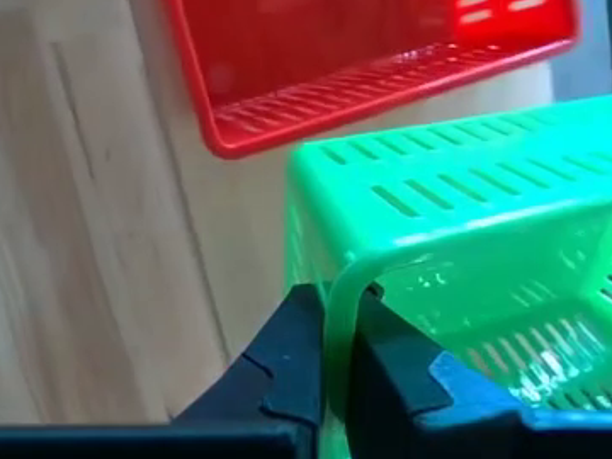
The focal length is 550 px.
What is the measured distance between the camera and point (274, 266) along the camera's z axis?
434mm

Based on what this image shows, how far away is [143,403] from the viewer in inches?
15.01

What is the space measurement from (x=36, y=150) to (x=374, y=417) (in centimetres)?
31.4

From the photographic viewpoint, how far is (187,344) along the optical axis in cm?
38.8

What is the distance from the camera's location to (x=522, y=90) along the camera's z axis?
28.4 centimetres

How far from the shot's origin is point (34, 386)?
0.348m

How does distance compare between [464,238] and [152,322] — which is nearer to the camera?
[464,238]

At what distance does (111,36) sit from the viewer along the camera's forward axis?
0.334 m

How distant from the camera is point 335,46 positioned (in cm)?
23.8

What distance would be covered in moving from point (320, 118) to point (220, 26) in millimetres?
69

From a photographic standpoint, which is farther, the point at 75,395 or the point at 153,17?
the point at 75,395

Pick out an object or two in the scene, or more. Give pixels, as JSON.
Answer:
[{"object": "bright green basket", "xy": [570, 230]}]

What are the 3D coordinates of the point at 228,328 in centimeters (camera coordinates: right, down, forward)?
(-6.1, 7.7, 42.7)

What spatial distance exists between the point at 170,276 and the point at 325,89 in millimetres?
206

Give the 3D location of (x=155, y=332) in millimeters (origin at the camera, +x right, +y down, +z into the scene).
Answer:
(-104, 71, 377)

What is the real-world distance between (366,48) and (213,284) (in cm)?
23.0

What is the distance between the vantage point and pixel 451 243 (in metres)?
0.087

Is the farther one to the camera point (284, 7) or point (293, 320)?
point (284, 7)
